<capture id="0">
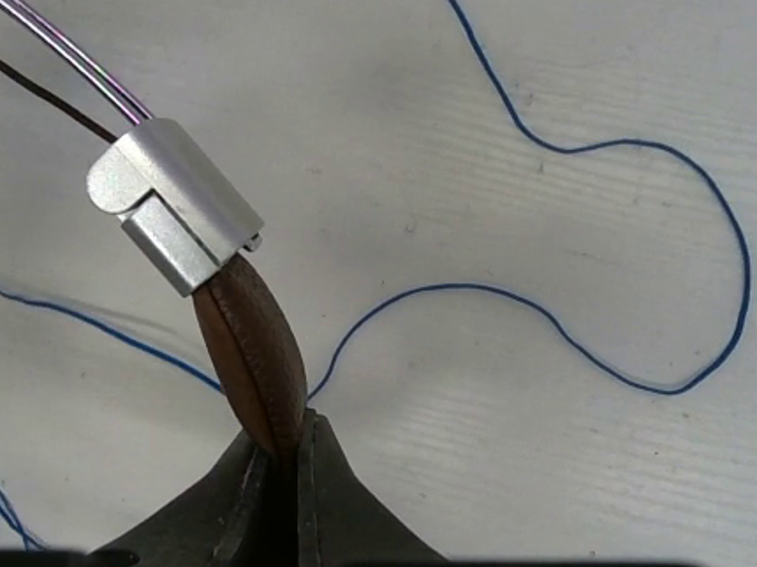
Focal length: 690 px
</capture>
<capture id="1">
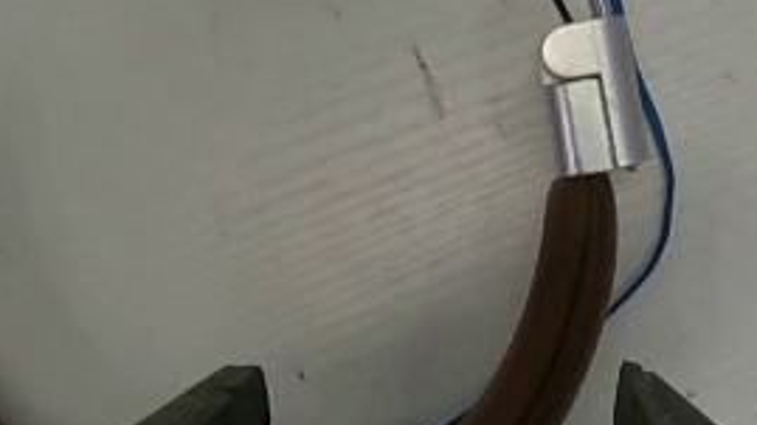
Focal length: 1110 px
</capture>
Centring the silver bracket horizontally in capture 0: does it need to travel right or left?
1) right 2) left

1

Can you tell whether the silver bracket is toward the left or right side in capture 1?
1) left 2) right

2

